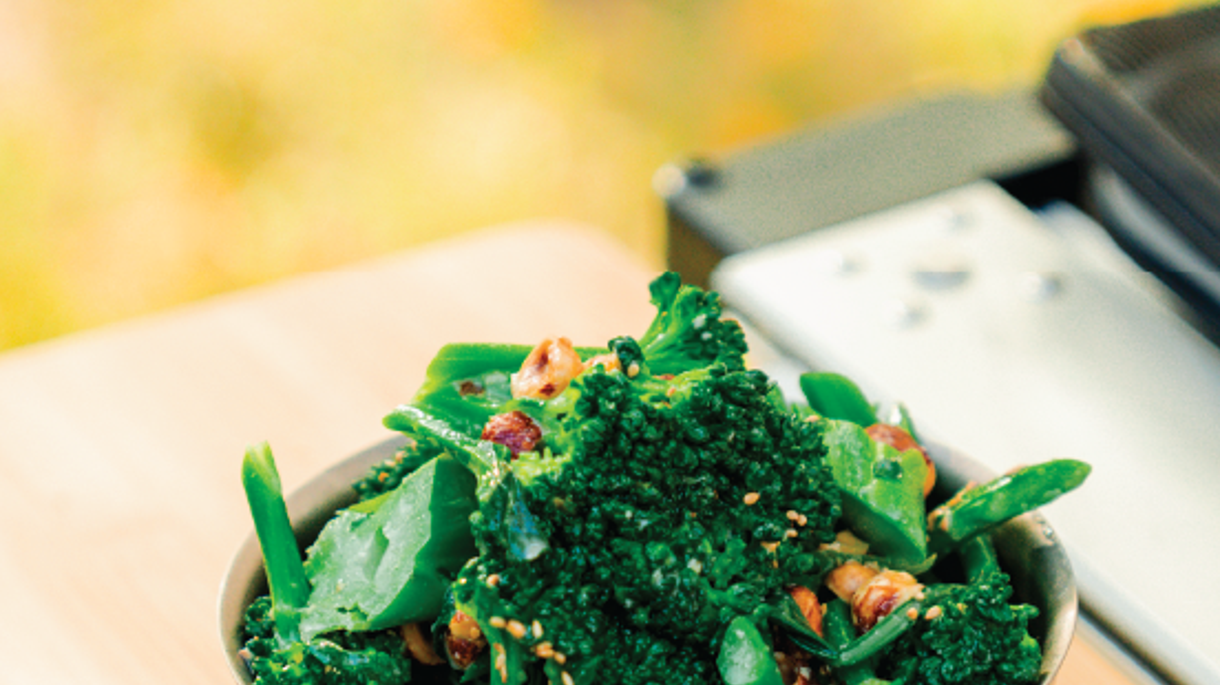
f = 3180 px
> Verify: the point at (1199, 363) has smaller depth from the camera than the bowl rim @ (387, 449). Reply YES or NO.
NO
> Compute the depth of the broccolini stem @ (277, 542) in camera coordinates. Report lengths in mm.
524 mm
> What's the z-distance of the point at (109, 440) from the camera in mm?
677 mm
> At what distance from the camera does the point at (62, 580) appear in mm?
633 mm
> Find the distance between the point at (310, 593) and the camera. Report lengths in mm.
519 mm
